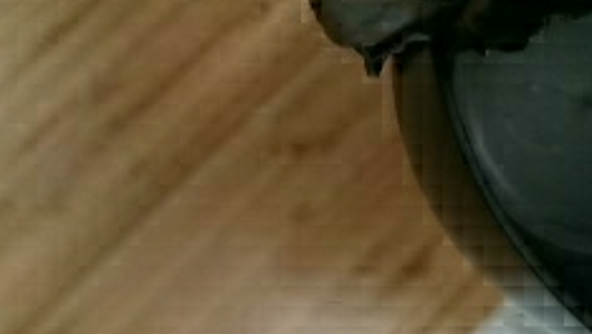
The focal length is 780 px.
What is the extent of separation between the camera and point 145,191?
0.353 m

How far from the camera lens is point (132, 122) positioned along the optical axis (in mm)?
360

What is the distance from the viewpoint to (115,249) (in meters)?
0.347

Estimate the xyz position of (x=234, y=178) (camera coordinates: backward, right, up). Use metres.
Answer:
(-0.356, -0.028, -0.005)

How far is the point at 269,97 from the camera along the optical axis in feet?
1.197

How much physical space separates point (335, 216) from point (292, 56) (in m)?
0.078

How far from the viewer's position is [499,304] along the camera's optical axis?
35.5 centimetres

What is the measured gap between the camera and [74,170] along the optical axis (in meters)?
0.355

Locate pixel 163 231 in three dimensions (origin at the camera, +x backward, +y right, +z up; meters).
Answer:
(-0.350, -0.060, -0.029)

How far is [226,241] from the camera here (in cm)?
35.0

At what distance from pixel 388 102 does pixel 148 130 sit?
11.2 cm

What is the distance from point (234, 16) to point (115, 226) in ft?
0.374

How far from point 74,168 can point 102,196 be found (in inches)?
0.73

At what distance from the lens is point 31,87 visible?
14.29 inches

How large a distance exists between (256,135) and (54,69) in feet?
0.330

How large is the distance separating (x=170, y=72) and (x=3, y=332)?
0.140 meters

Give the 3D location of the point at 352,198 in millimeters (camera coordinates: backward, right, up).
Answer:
(-357, 26, -14)

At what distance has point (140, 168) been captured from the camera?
35.6cm
